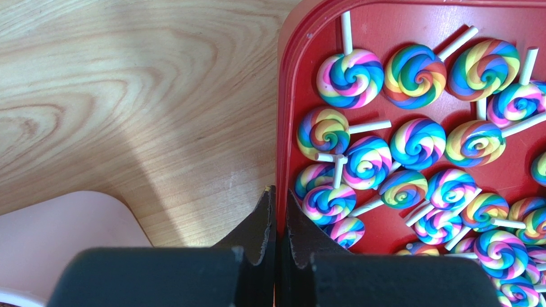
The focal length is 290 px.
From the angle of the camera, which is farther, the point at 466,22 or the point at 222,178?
the point at 222,178

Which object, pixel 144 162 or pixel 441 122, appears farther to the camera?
pixel 144 162

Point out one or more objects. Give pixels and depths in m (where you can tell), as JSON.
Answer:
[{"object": "red tray", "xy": [286, 96]}, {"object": "bin", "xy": [44, 244], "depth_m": 0.119}]

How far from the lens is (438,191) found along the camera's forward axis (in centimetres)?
15.3

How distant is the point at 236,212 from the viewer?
18.8cm

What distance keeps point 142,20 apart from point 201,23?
0.091ft

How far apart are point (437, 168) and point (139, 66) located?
0.165 meters

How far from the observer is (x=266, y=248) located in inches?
3.01

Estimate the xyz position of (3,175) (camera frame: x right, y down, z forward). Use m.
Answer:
(-0.148, 0.012, 0.164)

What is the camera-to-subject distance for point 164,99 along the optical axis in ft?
0.518

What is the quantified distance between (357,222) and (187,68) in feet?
0.409

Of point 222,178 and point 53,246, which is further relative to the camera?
point 222,178

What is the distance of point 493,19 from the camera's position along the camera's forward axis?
0.414ft

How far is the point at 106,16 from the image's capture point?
0.463 ft

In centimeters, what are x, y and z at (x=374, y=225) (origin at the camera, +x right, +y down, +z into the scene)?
(5.8, 4.2, 16.6)

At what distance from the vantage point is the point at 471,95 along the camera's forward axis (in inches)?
5.30

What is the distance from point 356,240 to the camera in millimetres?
165

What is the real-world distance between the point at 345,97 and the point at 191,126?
0.280 feet
